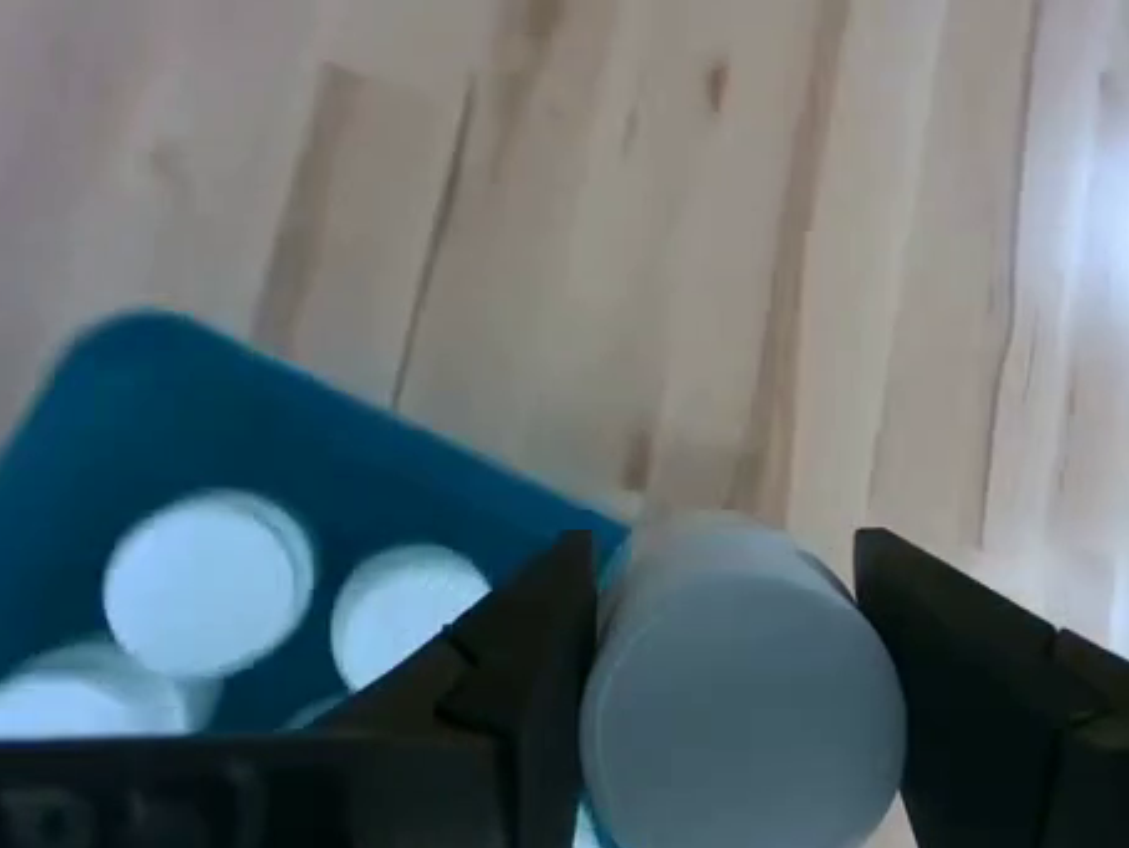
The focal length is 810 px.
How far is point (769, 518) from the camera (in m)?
0.302
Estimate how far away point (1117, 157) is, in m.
0.378
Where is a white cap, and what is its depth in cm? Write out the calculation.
Pixel: (210, 565)
Endpoints: (159, 510), (257, 656)
Size in pixels = sqrt((257 - 159)**2 + (656 - 510)**2) = 176 px
True size ~ 3.7 cm
Distance from the camera = focal length * true size / size in pixels = 810 * 3.7 / 176 = 17.0 cm
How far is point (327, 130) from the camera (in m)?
0.257
